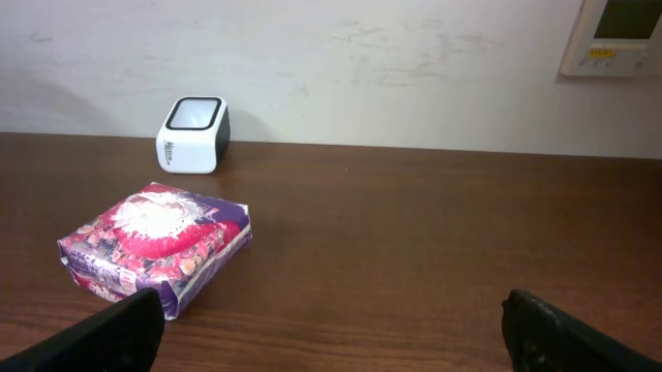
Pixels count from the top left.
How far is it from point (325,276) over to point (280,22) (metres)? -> That's roughly 0.407 m.
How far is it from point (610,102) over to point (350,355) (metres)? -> That's roughly 0.600 m.
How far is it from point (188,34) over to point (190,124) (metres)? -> That's roughly 0.160 m.
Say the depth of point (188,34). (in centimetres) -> About 55.1 cm.
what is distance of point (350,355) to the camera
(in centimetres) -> Approximately 26.4 cm.
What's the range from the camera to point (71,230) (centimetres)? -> Depth: 39.5 cm.
